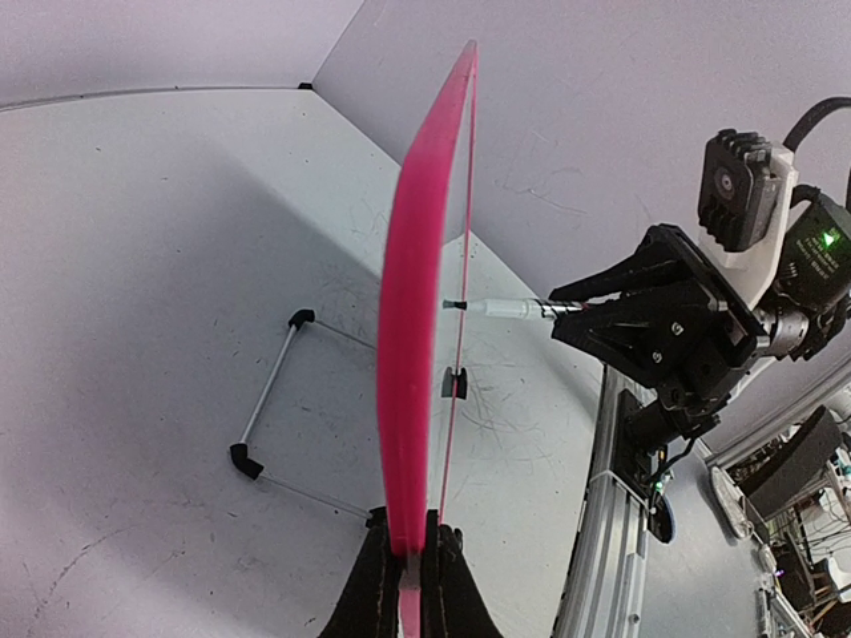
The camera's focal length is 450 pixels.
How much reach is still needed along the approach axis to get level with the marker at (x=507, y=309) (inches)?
Something like 5 inches.
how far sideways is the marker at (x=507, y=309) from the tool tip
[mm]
42 millimetres right or so.
